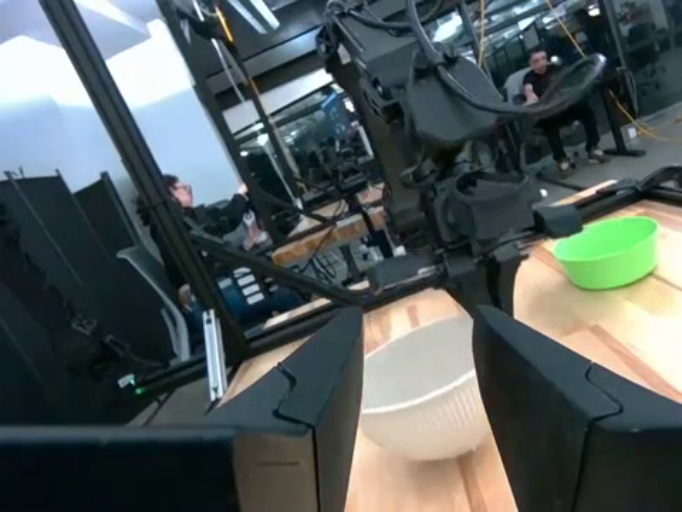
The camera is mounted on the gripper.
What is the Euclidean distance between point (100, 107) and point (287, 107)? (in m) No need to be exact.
~3.1 m

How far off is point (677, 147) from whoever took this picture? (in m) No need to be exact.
~3.5 m

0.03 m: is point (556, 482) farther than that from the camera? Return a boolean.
true

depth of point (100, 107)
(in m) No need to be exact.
~0.7 m

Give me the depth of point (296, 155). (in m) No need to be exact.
~3.5 m

